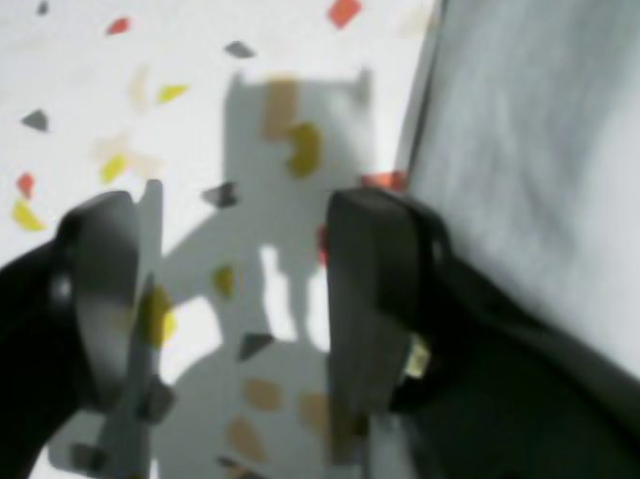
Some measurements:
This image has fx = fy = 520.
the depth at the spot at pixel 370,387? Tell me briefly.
About 0.088 metres from the camera.
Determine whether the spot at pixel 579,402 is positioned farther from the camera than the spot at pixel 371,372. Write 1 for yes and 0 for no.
0
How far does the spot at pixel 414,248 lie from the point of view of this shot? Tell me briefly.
Roughly 0.084 metres from the viewpoint.
